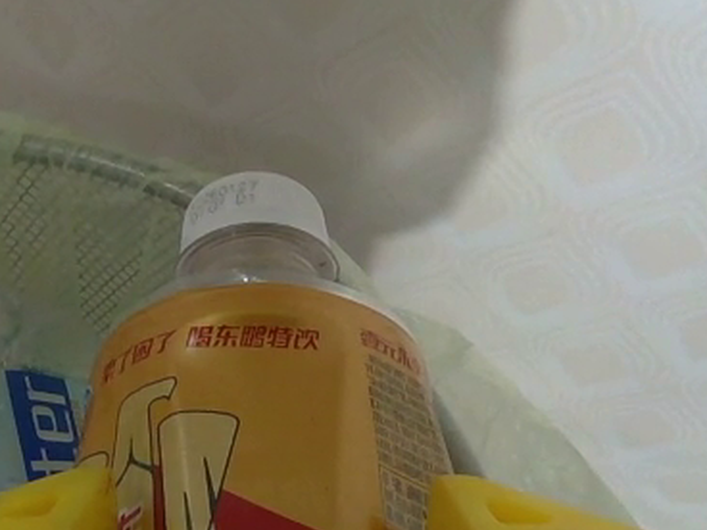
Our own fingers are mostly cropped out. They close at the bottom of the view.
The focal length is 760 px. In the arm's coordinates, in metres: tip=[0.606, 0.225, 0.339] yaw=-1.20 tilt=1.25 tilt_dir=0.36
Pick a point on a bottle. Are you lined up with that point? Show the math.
Bottle: at (262, 482)
Spot straight below the gripper: (275, 512)
Gap right in the image ~ -0.002 m
Gap up in the image ~ 0.003 m
Image right, in the arm's axes = (cos(yaw), sin(yaw)) = (cos(-1.20), sin(-1.20)) = (0.362, -0.932)
Image up, in the arm's axes = (-sin(yaw), cos(yaw)) = (0.932, 0.362)
Move = gap right * image right + gap up * image up = -0.002 * (0.362, -0.932) + 0.003 * (0.932, 0.362) = (0.002, 0.003) m
Goal = tip + move = (0.606, 0.225) + (0.002, 0.003) = (0.608, 0.228) m
Length of the move = sqrt(0.002**2 + 0.003**2) = 0.004 m
Lined up (within 0.02 m)? 0.004 < 0.02, so yes
